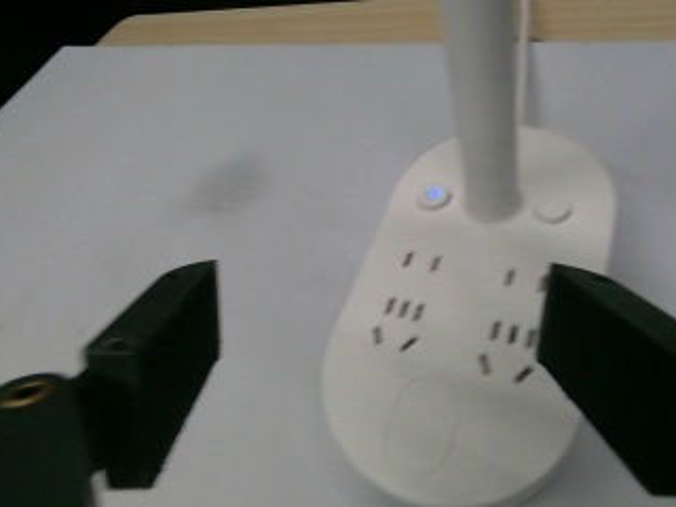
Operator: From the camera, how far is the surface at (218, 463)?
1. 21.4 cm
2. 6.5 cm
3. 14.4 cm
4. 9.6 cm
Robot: 1
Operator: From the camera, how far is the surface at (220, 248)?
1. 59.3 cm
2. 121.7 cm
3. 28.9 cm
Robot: 3
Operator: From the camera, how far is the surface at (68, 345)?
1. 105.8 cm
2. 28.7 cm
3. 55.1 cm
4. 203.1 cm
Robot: 2
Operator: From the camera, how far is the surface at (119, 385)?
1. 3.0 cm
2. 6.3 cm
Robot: 2
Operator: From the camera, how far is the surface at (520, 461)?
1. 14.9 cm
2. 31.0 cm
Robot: 1
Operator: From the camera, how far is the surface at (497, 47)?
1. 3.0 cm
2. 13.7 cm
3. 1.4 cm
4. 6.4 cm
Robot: 2
